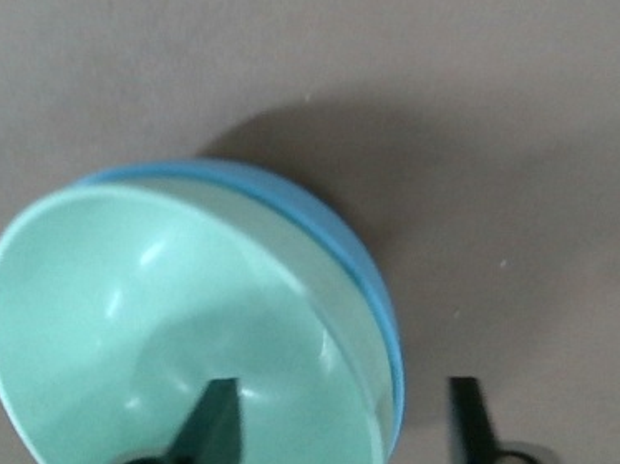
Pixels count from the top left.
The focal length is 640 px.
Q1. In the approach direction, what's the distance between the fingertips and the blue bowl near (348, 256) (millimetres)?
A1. 16 millimetres or so.

